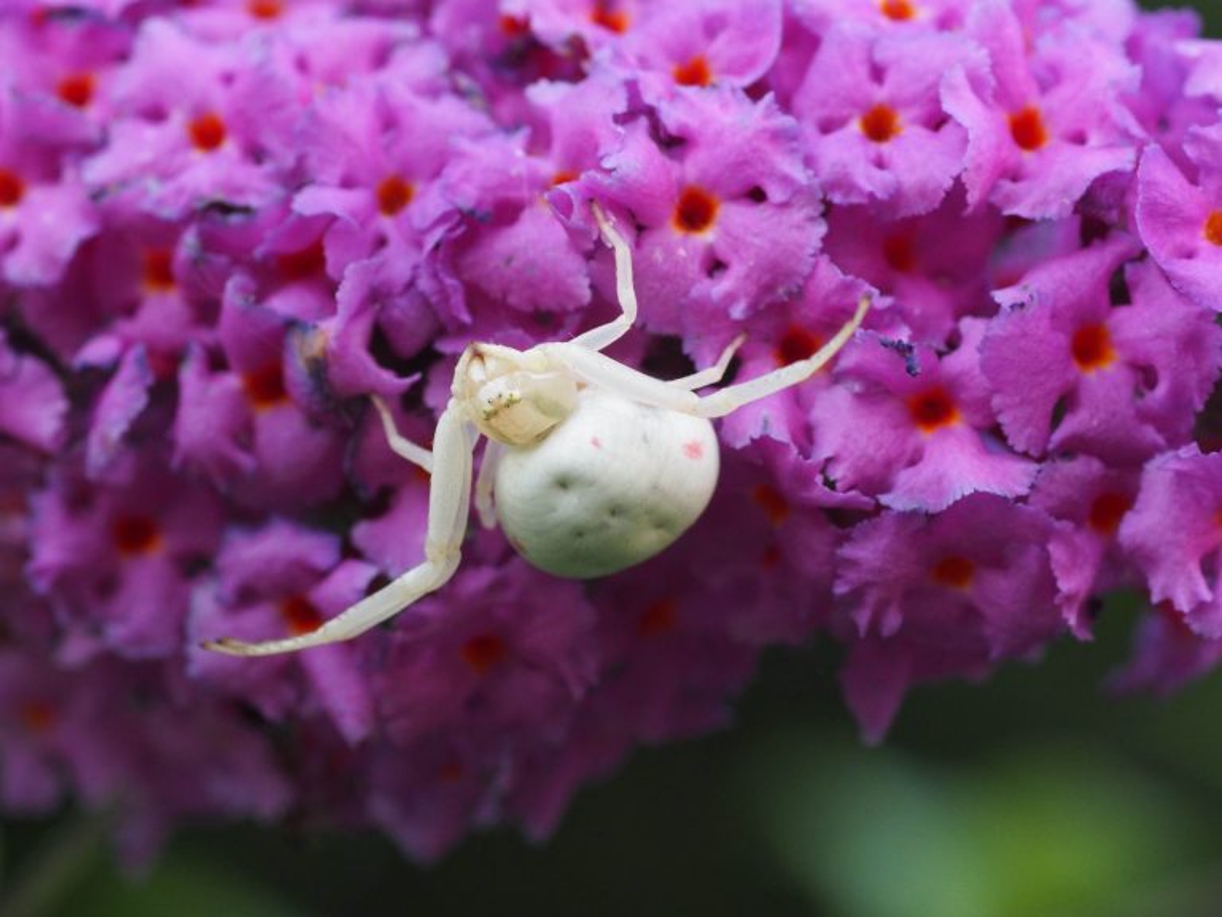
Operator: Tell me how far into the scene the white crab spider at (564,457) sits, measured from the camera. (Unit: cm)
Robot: 9.1
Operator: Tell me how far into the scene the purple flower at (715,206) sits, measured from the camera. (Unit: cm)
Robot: 9.6
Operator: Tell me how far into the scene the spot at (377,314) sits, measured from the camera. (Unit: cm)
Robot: 9.7
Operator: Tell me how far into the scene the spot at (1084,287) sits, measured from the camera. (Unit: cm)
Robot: 9.5
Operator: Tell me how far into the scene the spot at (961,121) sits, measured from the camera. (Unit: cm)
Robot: 9.4
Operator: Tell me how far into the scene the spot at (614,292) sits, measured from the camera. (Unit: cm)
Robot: 9.6
